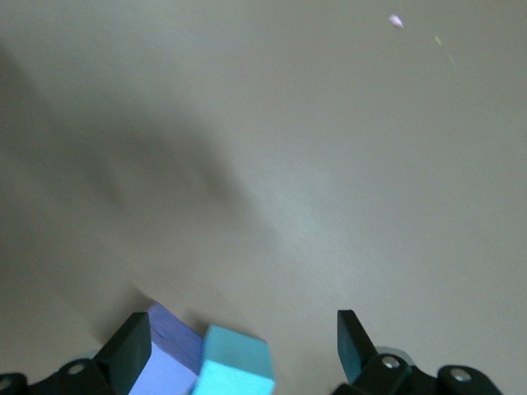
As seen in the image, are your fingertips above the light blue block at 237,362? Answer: yes
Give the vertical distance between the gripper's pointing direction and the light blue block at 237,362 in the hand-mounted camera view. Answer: down: 94 millimeters
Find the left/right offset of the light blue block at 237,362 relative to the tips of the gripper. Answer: left: 12 millimeters
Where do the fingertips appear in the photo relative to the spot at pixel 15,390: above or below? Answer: above
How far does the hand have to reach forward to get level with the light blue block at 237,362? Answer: approx. 99 millimeters
